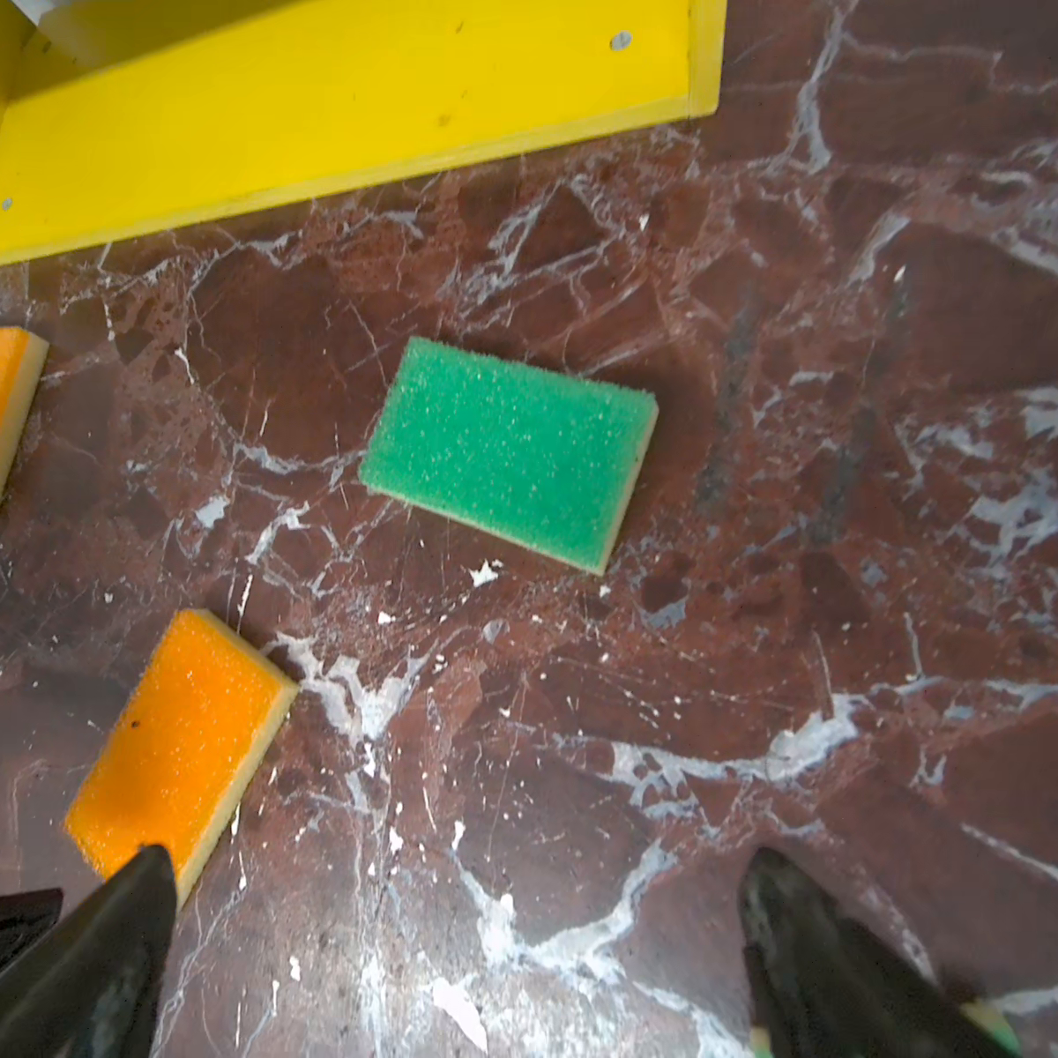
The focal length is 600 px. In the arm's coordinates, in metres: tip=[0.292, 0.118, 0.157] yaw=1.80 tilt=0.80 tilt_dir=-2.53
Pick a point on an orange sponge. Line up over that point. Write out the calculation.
Orange sponge: at (211, 699)
Spot straight below the gripper: (593, 776)
Gap right in the picture ≈ -0.169 m
Gap up in the picture ≈ 0.026 m
Picture right, in the arm's axes = (cos(yaw), sin(yaw)) = (cos(1.80), sin(1.80)) = (-0.227, 0.974)
Picture up, in the arm's axes = (-sin(yaw), cos(yaw)) = (-0.974, -0.227)
Move = gap right × picture right + gap up × picture up = -0.169 × (-0.227, 0.974) + 0.026 × (-0.974, -0.227) = (0.013, -0.171) m
Goal = tip + move = (0.292, 0.118) + (0.013, -0.171) = (0.305, -0.053) m
Length of the move = √(0.013² + (-0.171)²) = 0.171 m
Lined up before the move (within 0.02 m)? 0.171 ≥ 0.02, so no
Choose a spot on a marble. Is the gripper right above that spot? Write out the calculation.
Marble: at (940, 648)
Spot straight below the gripper: (593, 776)
Gap right in the picture ≈ 0.119 m
Gap up in the picture ≈ 0.043 m
Picture right, in the arm's axes = (cos(yaw), sin(yaw)) = (cos(1.80), sin(1.80)) = (-0.227, 0.974)
Picture up, in the arm's axes = (-sin(yaw), cos(yaw)) = (-0.974, -0.227)
Move = gap right × picture right + gap up × picture up = 0.119 × (-0.227, 0.974) + 0.043 × (-0.974, -0.227) = (-0.069, 0.106) m
Goal = tip + move = (0.292, 0.118) + (-0.069, 0.106) = (0.223, 0.224) m
Length of the move = √((-0.069)² + 0.106²) = 0.126 m
Lined up (within 0.02 m)? 0.126 ≥ 0.02, so no
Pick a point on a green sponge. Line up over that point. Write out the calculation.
Green sponge: at (510, 446)
Spot straight below the gripper: (593, 776)
Gap right in the picture ≈ -0.024 m
Gap up in the picture ≈ 0.122 m
Picture right, in the arm's axes = (cos(yaw), sin(yaw)) = (cos(1.80), sin(1.80)) = (-0.227, 0.974)
Picture up, in the arm's axes = (-sin(yaw), cos(yaw)) = (-0.974, -0.227)
Move = gap right × picture right + gap up × picture up = -0.024 × (-0.227, 0.974) + 0.122 × (-0.974, -0.227) = (-0.113, -0.051) m
Goal = tip + move = (0.292, 0.118) + (-0.113, -0.051) = (0.179, 0.067) m
Length of the move = √((-0.113)² + (-0.051)²) = 0.124 m
Lined up before the move (within 0.02 m)? 0.124 ≥ 0.02, so no
